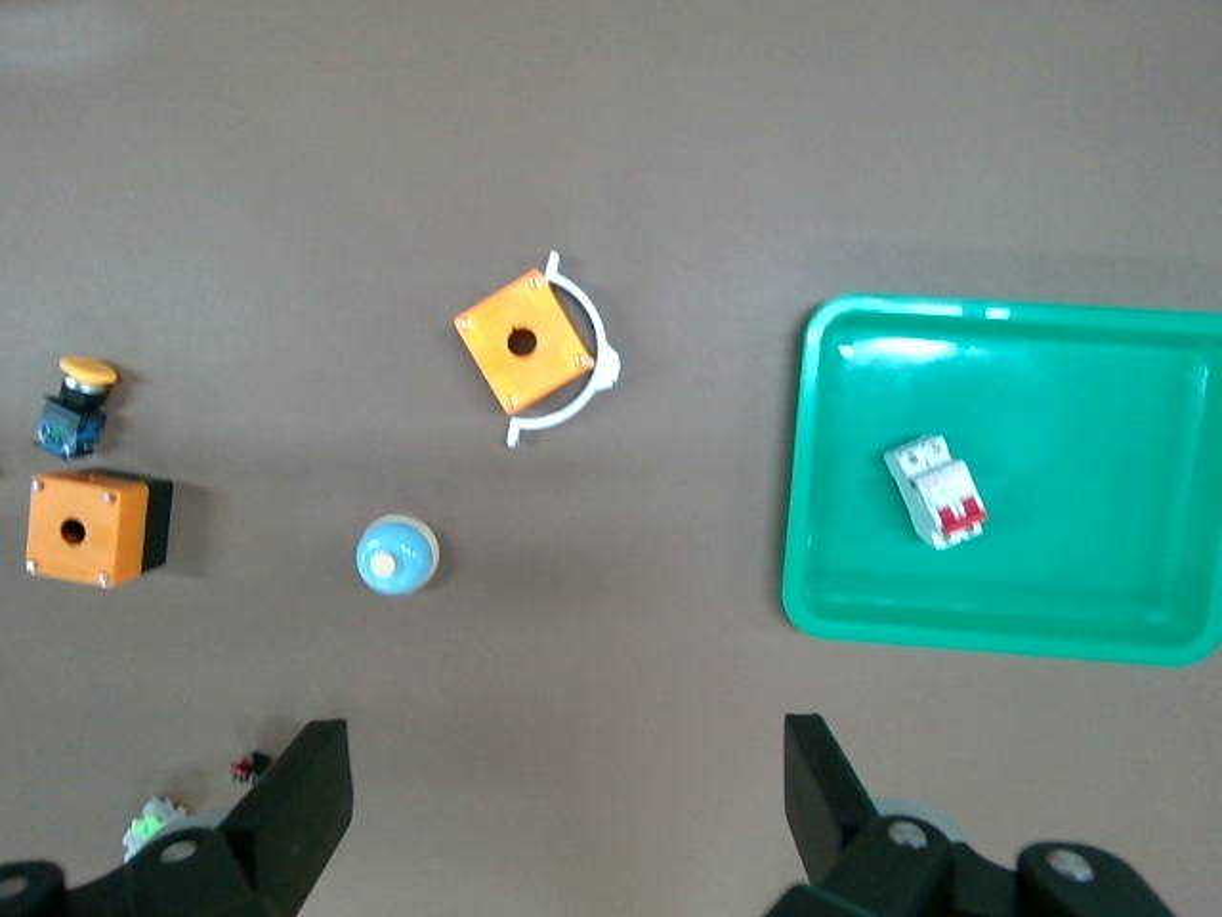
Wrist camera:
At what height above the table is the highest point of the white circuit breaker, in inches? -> 2.7 inches
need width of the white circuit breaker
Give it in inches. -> 1.9 inches
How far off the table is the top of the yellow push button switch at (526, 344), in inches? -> 2.5 inches
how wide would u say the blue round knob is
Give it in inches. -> 2.5 inches
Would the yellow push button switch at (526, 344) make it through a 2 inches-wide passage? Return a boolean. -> False
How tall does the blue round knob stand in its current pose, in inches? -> 1.6 inches
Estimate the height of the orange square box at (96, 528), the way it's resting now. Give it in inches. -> 2.6 inches
